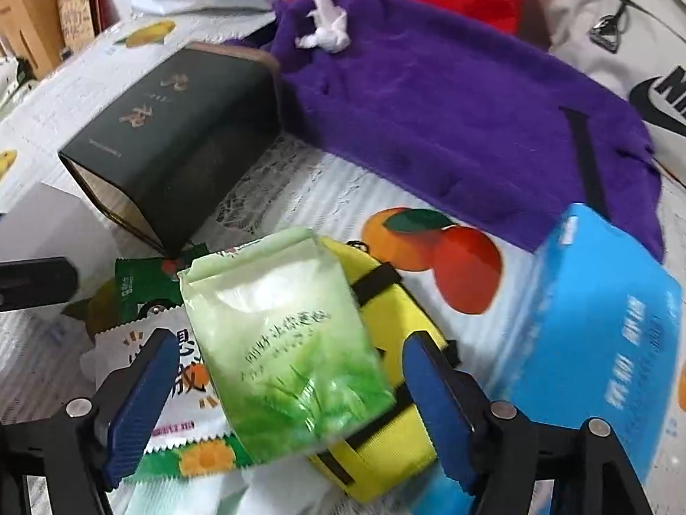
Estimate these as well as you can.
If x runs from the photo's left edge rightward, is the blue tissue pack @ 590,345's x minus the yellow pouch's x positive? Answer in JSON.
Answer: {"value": "yes"}
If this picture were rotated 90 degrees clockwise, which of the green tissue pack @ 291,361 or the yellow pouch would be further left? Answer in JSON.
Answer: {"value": "the yellow pouch"}
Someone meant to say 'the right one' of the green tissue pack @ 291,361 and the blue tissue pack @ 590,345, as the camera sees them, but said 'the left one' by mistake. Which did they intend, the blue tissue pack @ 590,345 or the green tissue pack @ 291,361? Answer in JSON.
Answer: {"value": "the blue tissue pack"}
